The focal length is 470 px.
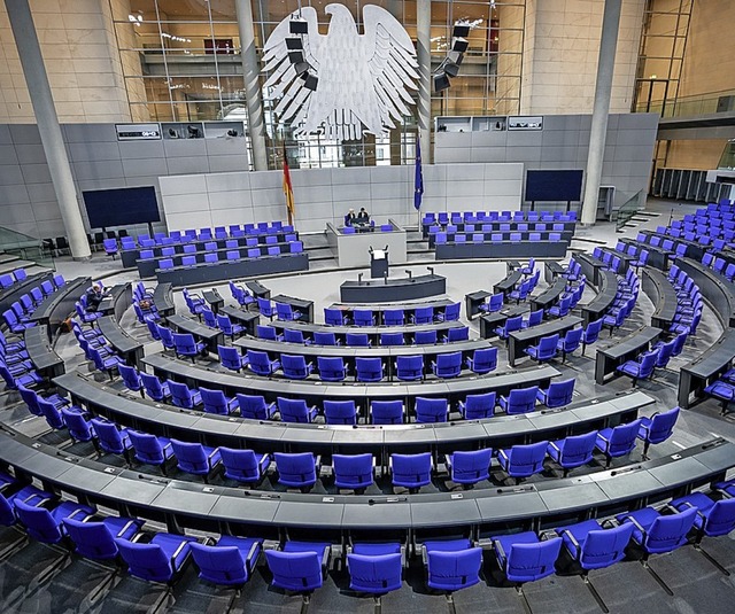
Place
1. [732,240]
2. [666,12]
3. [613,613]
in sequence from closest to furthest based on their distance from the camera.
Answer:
[613,613] → [732,240] → [666,12]

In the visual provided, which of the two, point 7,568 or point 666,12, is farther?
point 666,12

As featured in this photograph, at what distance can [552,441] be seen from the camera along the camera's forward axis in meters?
7.01

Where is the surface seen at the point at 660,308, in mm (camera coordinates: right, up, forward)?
(6949, -27, 11078)

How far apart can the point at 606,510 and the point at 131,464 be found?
674 centimetres

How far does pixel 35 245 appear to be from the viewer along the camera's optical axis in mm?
17781

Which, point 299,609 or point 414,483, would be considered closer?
point 299,609

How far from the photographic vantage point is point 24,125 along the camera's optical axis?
20.1m

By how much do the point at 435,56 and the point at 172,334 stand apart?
22.1 meters

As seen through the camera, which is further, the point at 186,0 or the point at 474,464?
the point at 186,0

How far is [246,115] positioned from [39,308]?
608 inches

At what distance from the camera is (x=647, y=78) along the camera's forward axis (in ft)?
95.3

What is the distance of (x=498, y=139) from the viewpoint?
24297 millimetres

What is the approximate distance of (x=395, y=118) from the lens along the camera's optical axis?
75.5 ft

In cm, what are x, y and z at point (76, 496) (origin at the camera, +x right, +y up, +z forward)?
(-386, -251, 620)

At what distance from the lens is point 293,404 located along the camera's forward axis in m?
7.49

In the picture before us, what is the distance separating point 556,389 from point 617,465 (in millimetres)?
1409

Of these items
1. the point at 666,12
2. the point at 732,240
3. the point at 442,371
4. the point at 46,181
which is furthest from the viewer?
the point at 666,12

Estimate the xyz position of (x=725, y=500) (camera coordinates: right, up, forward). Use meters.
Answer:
(3.68, -2.00, 4.81)

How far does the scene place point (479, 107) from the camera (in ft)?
88.2

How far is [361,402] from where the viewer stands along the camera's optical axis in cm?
793

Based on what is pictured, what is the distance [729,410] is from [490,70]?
24832mm

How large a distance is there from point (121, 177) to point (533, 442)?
21.7 meters
